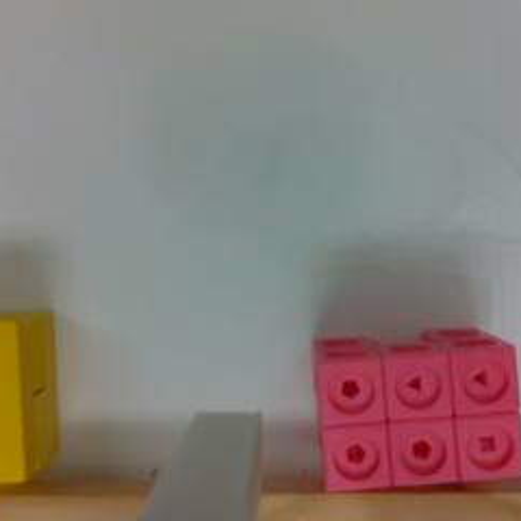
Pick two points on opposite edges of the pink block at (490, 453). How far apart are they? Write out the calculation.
Physical size: about 1.9 cm
Endpoints: (487, 415), (492, 478)
Apparent size = sqrt((492 - 487)^2 + (478 - 415)^2) = 63 px
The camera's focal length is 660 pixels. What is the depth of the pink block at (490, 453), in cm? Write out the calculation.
Depth = focal length * physical size / apparent size = 660 * 1.9 / 63 = 19.9 cm
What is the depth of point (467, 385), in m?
0.197
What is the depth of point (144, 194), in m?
0.229
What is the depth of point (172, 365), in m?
0.232
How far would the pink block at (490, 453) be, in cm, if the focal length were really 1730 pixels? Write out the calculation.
Depth = focal length * physical size / apparent size = 1730 * 1.9 / 63 = 52.2 cm
